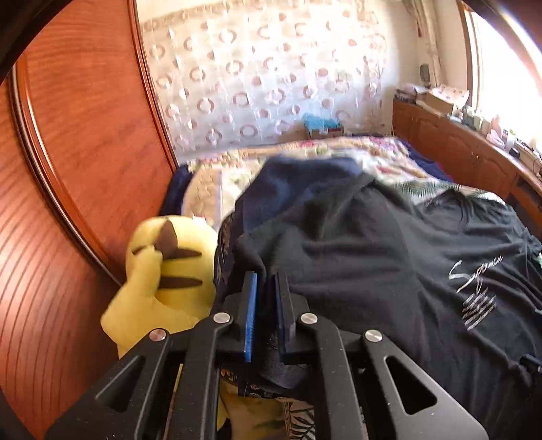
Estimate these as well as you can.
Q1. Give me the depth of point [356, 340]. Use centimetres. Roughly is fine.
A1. Close to 7 cm.

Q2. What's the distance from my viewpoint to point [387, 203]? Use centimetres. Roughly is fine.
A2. That's 20 cm.

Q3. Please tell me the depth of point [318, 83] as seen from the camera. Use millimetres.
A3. It's 1471 mm away.

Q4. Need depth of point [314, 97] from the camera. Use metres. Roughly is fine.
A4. 1.56 m from the camera.

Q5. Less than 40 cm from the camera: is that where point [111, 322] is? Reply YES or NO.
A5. YES

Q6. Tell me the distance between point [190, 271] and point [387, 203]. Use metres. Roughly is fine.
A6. They're about 0.34 m apart.

